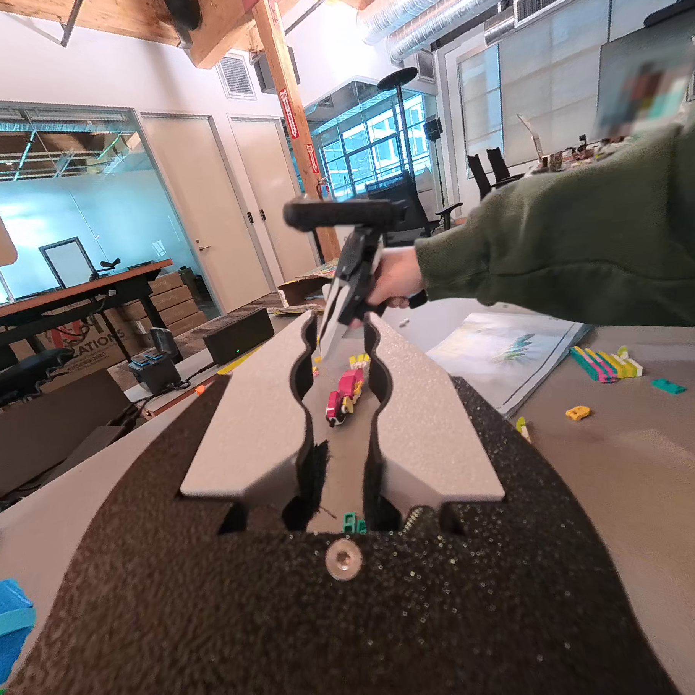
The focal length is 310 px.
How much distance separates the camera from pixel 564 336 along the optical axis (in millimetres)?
317

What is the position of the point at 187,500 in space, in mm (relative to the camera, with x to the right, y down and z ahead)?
(-32, 31, 62)

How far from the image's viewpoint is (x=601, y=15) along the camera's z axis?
4657mm

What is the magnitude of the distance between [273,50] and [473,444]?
436.1 cm

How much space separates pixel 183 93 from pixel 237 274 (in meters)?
2.162

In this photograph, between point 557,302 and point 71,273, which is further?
point 71,273

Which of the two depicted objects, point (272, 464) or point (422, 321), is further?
point (422, 321)

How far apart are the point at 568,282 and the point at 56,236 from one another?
13.406 feet

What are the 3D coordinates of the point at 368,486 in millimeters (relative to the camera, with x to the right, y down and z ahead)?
(15, 100, 223)

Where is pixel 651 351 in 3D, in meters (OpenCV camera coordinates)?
(0.270, 0.003, 0.280)

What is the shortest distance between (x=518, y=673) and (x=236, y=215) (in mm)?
4959

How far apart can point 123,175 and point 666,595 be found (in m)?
4.537

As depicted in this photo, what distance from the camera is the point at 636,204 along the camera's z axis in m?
0.203

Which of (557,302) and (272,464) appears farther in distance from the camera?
(557,302)

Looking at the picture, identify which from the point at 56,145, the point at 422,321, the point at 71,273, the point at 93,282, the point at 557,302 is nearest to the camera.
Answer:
the point at 557,302

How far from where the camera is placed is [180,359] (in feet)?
6.262

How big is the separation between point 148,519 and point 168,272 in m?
4.286

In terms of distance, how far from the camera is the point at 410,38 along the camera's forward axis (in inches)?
172.87

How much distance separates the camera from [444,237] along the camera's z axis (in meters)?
0.304

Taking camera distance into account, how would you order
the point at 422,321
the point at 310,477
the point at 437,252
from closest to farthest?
the point at 310,477
the point at 437,252
the point at 422,321

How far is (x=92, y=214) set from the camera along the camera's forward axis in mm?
3091

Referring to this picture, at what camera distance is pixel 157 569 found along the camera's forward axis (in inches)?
2.01

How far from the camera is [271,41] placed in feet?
10.032
